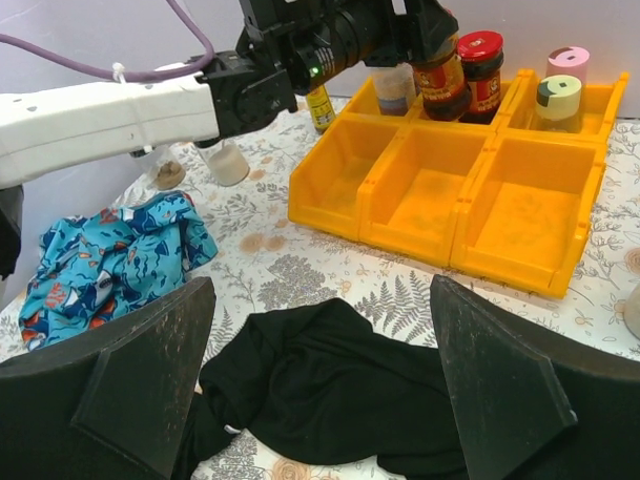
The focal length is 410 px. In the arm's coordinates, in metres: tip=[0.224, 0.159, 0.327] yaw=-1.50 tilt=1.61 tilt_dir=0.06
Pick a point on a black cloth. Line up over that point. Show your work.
Black cloth: at (328, 391)
Spot straight below the gripper: (427, 476)
Offset right in the image ≈ -0.089 m
Offset up in the image ≈ 0.082 m
Image right, in the arm's axes = (cos(yaw), sin(yaw)) = (cos(-1.50), sin(-1.50)) = (0.071, -0.997)
Image up, in the arm's axes = (-sin(yaw), cos(yaw)) = (0.997, 0.071)
Move = offset right × image right + offset up × image up = -0.089 × (0.071, -0.997) + 0.082 × (0.997, 0.071) = (0.075, 0.095) m
New position = tip + move = (0.224, 0.159) + (0.075, 0.095) = (0.299, 0.254) m
Length of the move = √(0.075² + 0.095²) = 0.121 m
Lined up before moving (within 0.02 m)? 0.121 ≥ 0.02, so no
